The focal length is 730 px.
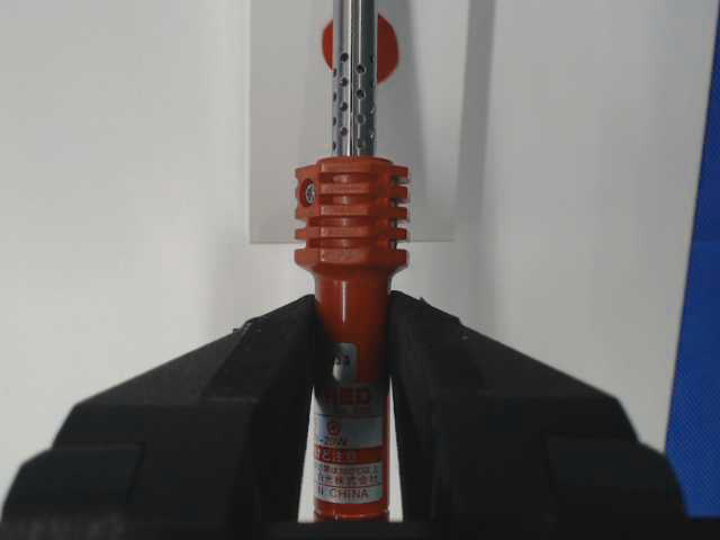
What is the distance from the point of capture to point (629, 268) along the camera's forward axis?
0.230 m

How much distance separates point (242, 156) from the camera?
19.8 cm

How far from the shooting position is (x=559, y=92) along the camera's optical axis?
0.700 feet

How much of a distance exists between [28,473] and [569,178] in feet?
0.603

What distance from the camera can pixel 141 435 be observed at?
7.7 centimetres

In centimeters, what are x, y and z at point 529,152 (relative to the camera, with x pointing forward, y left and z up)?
(21.5, -5.1, 3.8)

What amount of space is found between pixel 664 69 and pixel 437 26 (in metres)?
0.078

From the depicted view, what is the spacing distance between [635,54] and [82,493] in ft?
0.661

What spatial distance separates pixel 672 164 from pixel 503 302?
0.067 m

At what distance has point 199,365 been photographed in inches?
4.03

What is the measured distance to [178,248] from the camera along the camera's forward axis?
7.91 inches

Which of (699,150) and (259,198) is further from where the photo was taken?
(699,150)

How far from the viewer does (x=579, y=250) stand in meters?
0.225

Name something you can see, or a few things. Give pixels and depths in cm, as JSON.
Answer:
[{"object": "soldering iron", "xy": [349, 242], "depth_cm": 14.8}]

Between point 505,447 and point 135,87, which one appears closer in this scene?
point 505,447

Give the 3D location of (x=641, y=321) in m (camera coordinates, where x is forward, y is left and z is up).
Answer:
(0.235, -0.092, -0.013)

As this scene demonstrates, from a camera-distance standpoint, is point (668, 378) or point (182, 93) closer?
point (182, 93)

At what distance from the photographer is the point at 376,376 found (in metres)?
0.151
